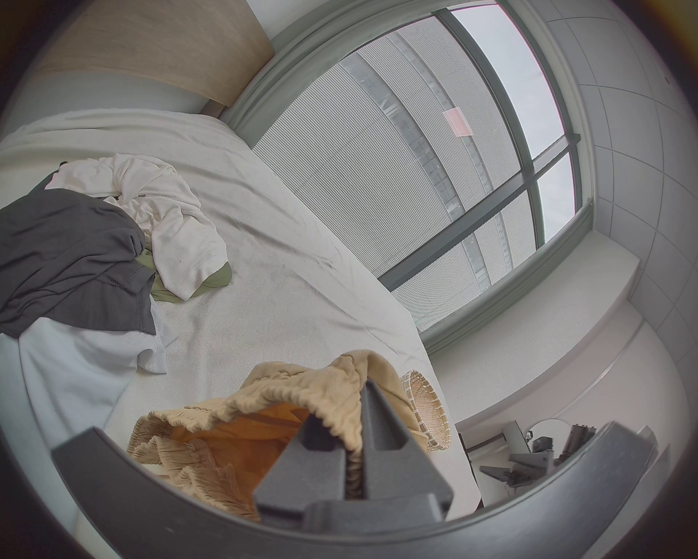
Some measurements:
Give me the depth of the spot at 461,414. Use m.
Approx. 1.32 m.
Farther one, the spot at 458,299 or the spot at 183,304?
The spot at 458,299.
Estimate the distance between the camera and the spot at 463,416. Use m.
Approx. 1.31 m.
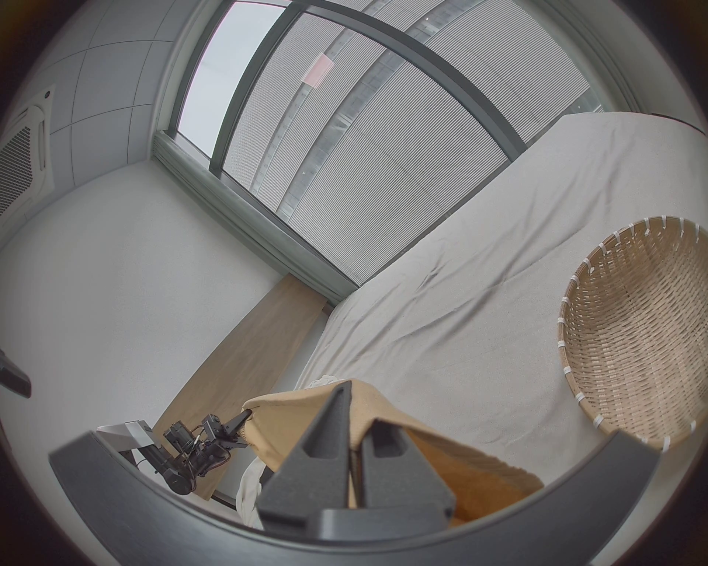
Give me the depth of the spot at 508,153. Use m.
Approx. 0.70 m.
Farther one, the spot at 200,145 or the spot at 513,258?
The spot at 200,145.
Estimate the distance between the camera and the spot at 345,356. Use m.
Approx. 0.77 m.
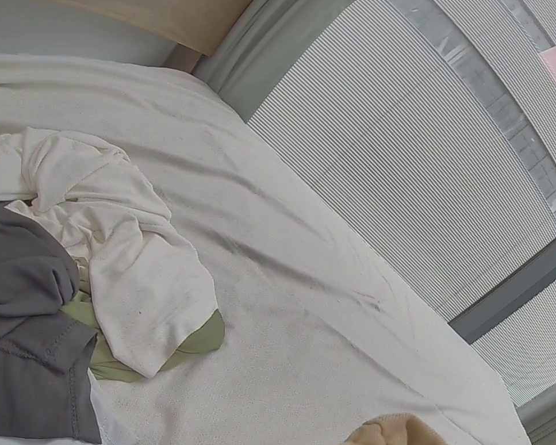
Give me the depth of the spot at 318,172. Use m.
Approx. 1.22 m.
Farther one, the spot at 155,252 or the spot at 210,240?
The spot at 210,240.
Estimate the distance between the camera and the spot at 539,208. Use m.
Approx. 1.01 m.
